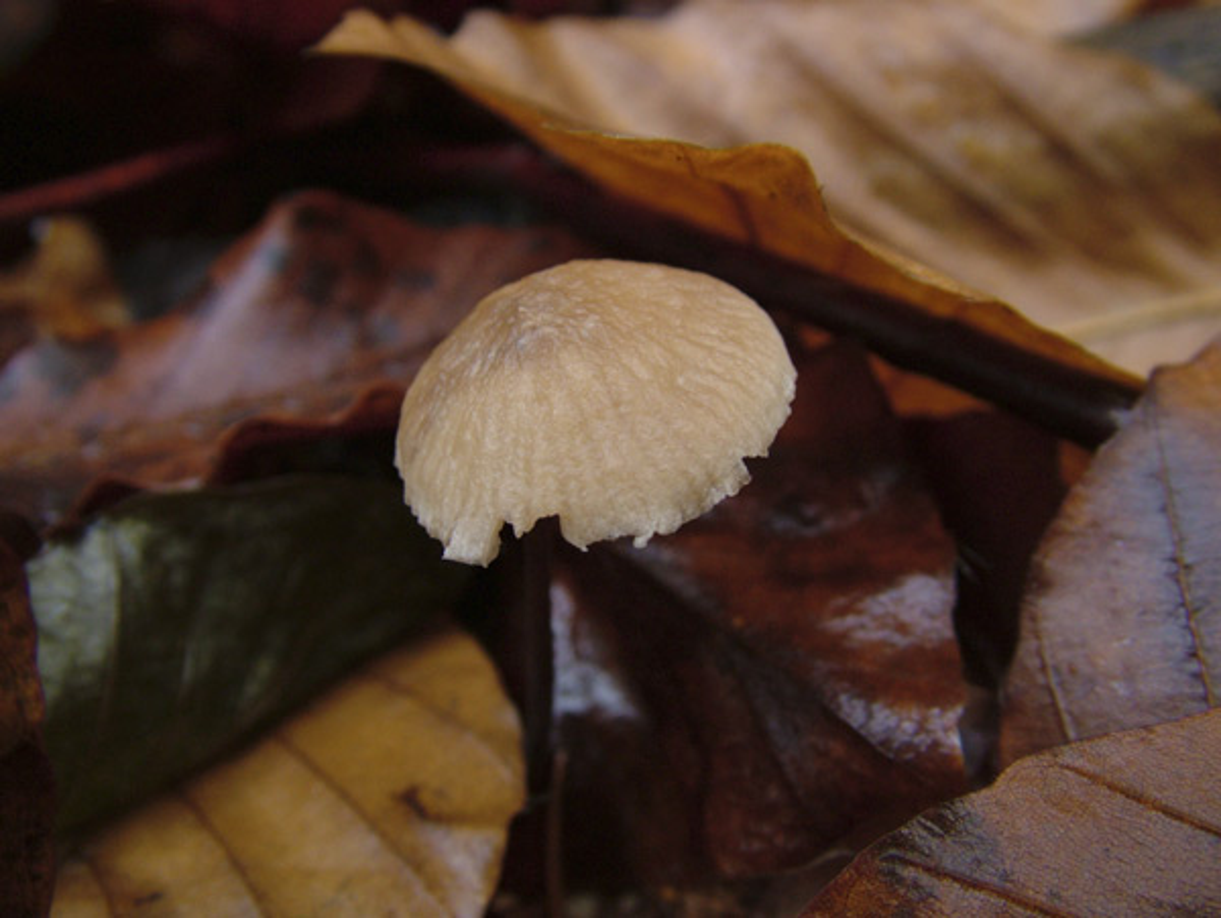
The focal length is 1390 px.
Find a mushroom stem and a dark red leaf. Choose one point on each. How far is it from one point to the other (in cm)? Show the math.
Mushroom stem: pixel (538, 652), depth: about 8.6 cm
Dark red leaf: pixel (768, 656), depth: about 8.4 cm
Difference across the image: about 1.4 cm
Depth difference = 8.6 - 8.4 = 0.2 cm
Distance = sqrt(difference across the image^2 + depth difference^2) = sqrt(1.4^2 + 0.2^2) = 1.4 cm
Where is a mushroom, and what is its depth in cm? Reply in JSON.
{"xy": [587, 424], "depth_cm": 7.2}
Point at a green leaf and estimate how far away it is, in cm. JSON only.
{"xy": [216, 619], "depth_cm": 8.7}
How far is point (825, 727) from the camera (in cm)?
8.1
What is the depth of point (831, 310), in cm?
9.4
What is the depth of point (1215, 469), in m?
0.079
